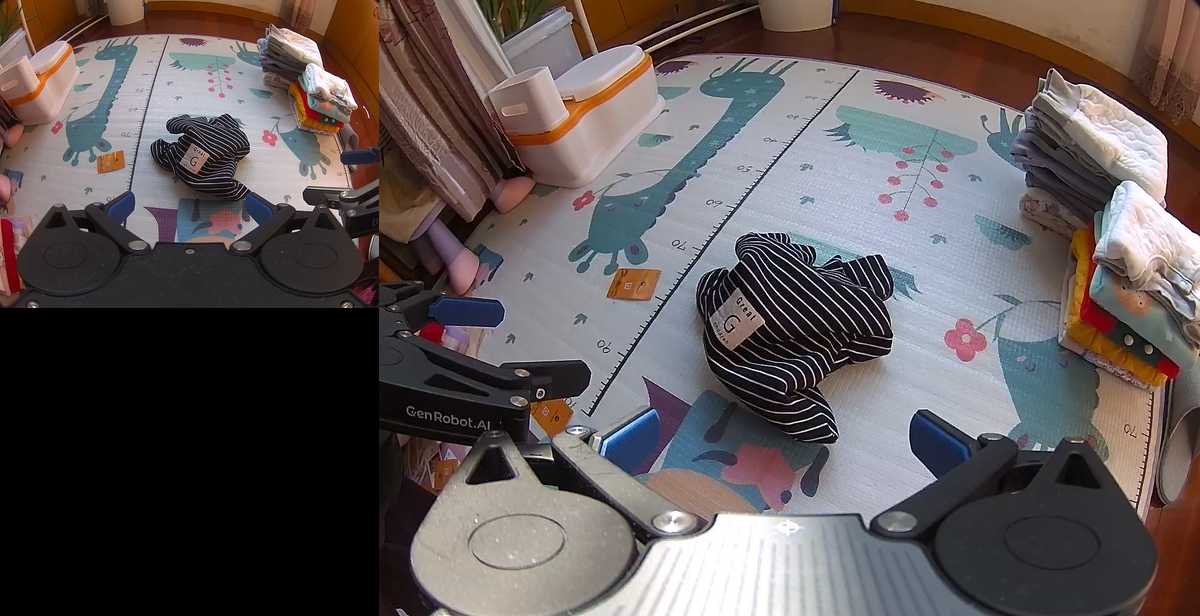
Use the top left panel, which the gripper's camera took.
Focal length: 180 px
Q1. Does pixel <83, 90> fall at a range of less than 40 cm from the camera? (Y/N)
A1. N

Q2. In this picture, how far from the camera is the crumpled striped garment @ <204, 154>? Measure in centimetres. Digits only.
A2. 38.5

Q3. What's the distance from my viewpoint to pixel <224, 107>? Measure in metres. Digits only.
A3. 0.591

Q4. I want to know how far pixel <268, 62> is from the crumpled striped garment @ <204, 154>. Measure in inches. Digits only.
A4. 18.9

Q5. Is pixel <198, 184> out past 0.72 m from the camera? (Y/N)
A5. N

